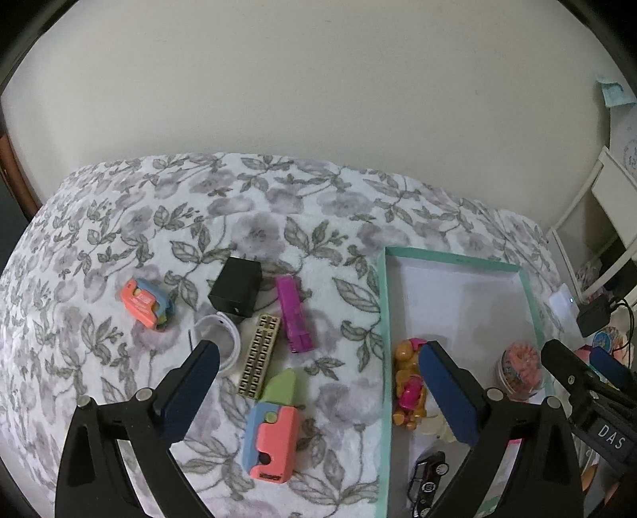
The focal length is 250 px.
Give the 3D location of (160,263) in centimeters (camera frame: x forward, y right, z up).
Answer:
(25.6, -19.2, 1.3)

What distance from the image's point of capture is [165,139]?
1.236 feet

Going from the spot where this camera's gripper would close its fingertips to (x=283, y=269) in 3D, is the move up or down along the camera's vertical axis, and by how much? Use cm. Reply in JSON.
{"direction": "up", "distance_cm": 4.0}

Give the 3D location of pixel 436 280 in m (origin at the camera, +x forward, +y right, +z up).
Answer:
(0.267, 0.141, -0.008)

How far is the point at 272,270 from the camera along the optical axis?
262 millimetres

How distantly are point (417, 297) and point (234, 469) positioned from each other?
0.825 feet

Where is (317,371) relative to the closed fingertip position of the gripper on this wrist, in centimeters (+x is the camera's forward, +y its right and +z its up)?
(7.8, 0.0, -5.3)

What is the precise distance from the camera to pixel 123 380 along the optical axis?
0.176 m

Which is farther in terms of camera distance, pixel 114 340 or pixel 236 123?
pixel 236 123

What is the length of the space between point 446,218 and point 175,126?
520 millimetres

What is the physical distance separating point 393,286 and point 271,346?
0.144 metres

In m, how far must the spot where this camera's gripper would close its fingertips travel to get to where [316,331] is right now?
0.101

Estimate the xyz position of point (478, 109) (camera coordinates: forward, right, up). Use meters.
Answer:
(0.263, 0.259, 0.264)

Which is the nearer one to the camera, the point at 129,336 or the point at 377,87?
the point at 129,336

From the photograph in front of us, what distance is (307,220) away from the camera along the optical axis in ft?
0.971

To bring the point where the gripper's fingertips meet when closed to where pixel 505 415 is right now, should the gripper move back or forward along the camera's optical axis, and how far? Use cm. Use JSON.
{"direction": "back", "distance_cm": 8.0}

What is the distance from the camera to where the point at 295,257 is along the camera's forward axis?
273 millimetres

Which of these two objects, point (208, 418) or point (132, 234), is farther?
point (132, 234)

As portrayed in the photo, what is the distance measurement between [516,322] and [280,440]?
1.022 feet

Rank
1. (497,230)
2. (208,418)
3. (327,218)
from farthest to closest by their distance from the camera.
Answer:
(497,230), (327,218), (208,418)

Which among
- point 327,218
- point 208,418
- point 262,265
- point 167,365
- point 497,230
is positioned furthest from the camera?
point 497,230

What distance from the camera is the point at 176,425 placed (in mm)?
62

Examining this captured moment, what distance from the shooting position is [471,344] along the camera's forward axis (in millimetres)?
225

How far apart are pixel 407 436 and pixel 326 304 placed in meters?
0.154

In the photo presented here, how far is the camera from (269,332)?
21.1cm

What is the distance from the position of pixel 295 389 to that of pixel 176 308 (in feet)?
0.490

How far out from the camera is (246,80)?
0.954 ft
